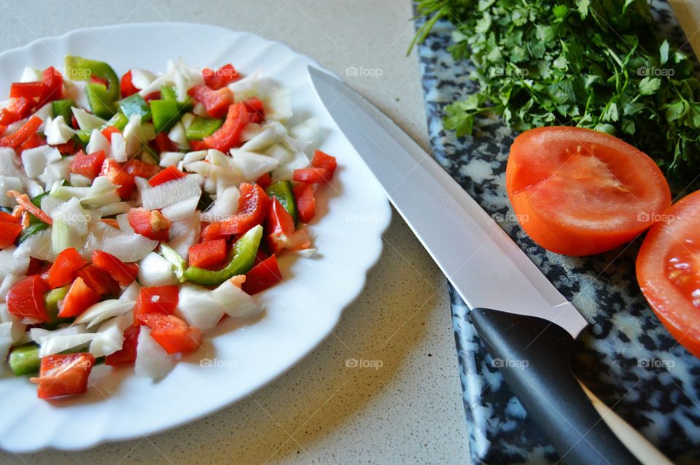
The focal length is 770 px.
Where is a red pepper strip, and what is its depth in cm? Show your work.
Location: (30, 205)
Edge pixels: (9, 190), (52, 224)
Apparent size = sqrt((52 - 9)^2 + (224 - 190)^2) = 55 px
Physical size ≈ 2.4 cm
Depth = focal length * physical size / apparent size = 770 * 2.4 / 55 = 33.6 cm
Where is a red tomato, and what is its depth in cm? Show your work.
Location: (582, 189)
Edge pixels: (505, 173), (667, 207)
Apparent size = sqrt((667 - 505)^2 + (207 - 173)^2) = 166 px
Physical size ≈ 7.0 cm
Depth = focal length * physical size / apparent size = 770 * 7.0 / 166 = 32.5 cm
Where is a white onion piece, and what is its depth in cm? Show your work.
Location: (151, 357)
Edge pixels: (141, 326), (159, 378)
Apparent size = sqrt((159 - 141)^2 + (378 - 326)^2) = 55 px
Physical size ≈ 2.2 cm
Depth = focal length * physical size / apparent size = 770 * 2.2 / 55 = 30.8 cm
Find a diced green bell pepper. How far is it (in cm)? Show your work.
Location: (235, 263)
Edge pixels: (195, 283), (262, 237)
Apparent size = sqrt((262 - 195)^2 + (283 - 237)^2) = 81 px
Physical size ≈ 3.5 cm
Depth = focal length * physical size / apparent size = 770 * 3.5 / 81 = 33.3 cm
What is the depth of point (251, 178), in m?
0.370
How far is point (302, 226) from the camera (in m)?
0.361
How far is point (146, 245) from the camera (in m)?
0.339
